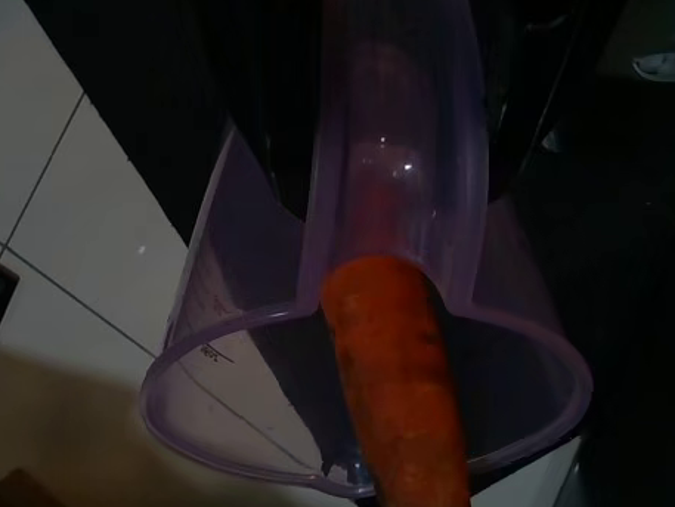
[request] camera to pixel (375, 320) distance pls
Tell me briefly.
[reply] Maybe 9.8 cm.
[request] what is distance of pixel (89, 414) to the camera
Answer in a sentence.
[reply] Pixel (89, 414) sits about 80.8 cm away.
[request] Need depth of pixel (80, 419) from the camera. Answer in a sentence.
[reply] Pixel (80, 419) sits about 81.0 cm away.
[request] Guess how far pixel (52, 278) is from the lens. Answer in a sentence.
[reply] It's about 80.1 cm away.
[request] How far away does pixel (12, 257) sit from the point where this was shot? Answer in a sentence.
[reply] It's about 81.0 cm away.
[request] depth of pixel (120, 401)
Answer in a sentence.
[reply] That's 79.7 cm.
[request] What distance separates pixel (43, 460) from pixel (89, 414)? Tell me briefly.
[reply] Approximately 10.7 cm.
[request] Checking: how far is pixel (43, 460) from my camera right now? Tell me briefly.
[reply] Estimated at 82.6 cm.
